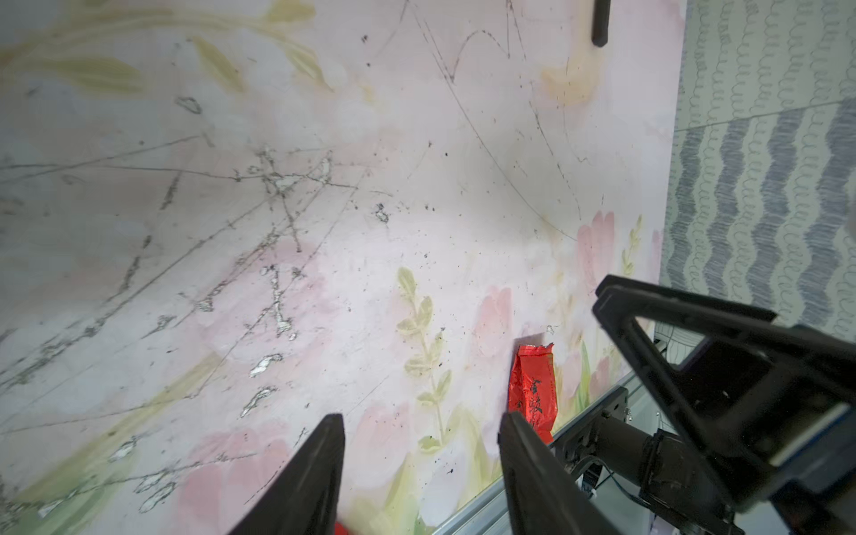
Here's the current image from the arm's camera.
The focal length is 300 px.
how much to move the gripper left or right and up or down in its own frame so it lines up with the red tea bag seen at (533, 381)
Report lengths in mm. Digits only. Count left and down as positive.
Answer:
-112, 150
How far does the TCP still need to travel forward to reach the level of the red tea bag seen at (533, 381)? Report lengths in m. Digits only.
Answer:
0.155
